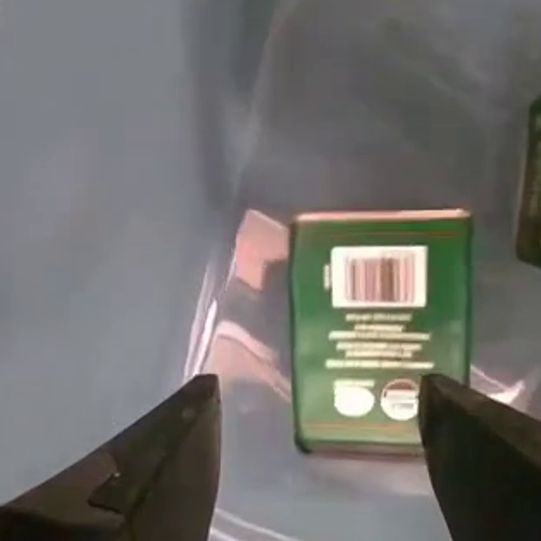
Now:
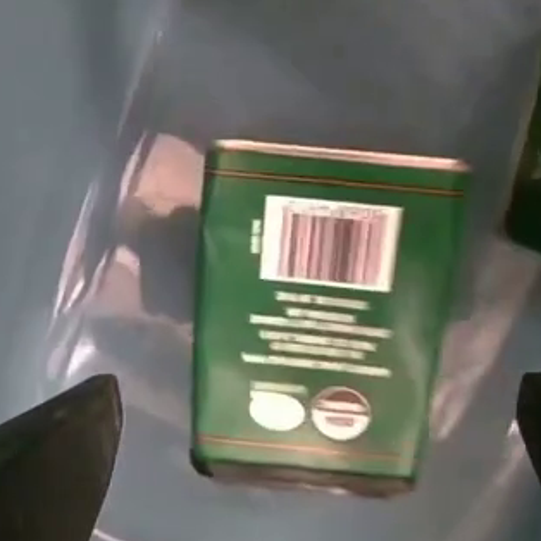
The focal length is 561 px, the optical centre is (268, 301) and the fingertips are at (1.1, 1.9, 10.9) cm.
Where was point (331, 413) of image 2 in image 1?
[394, 400]
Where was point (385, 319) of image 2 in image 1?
[424, 326]
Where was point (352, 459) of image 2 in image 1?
[412, 433]
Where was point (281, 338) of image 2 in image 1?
[353, 347]
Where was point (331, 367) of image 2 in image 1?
[391, 365]
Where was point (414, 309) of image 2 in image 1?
[444, 317]
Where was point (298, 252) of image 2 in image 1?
[358, 284]
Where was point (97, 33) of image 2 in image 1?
[211, 151]
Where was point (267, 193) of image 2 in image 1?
[332, 247]
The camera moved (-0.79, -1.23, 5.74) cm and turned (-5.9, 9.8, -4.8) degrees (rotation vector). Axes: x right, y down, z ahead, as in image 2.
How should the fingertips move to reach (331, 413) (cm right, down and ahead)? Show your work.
Same point in image 1: (394, 400)
Lens distortion: small
Corrected for the turn = (394, 400) rotated by (5.9, -9.8, 4.8) degrees = (289, 346)
Shift in y = 346 − 413 = -67 px
Pixels from centre = 346 − 301 = 45 px
Depth = (focal length × move down − pixels from centre × move ahead) / shift = (561 × (-1.23) − 45 × 5.74) / (-67) = (-690.03 − 258.3) / (-67) = -948.33 / (-67) = 14.2 cm
Right of the camera = (x − centre x) × depth / focal length = (331 − 268) × 14.2 / 561 = 1.6 cm
Down from the camera = (y − centre y) × depth / focal length = (413 − 301) × 14.2 / 561 = 2.8 cm
From the fingertips = (right, down, depth) − fingertips = (1.6, 2.8, 14.2) − (1.1, 1.9, 10.9) = (0.5, 0.9, 3.3) cm
Between the fingers? no
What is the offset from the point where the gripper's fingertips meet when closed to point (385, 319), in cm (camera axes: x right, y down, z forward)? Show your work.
Same point in image 1: (424, 326)
Lens distortion: small
Corrected for the turn = (424, 326) rotated by (5.9, -9.8, 4.8) degrees = (324, 277)
Shift in x = 324 − 385 = -61 px
Pixels from centre = 324 − 268 = 56 px
Depth = (focal length × move right − pixels from centre × move ahead) / shift = (561 × (-0.79) − 56 × 5.74) / (-61) = (-443.19 − 321.44) / (-61) = -764.63 / (-61) = 12.5 cm
Right of the camera = (x − centre x) × depth / focal length = (385 − 268) × 12.5 / 561 = 2.6 cm
Down from the camera = (y − centre y) × depth / focal length = (319 − 301) × 12.5 / 561 = 0.4 cm
From the fingertips = (right, down, depth) − fingertips = (2.6, 0.4, 12.5) − (1.1, 1.9, 10.9) = (1.5, -1.5, 1.6) cm
Between the fingers? no
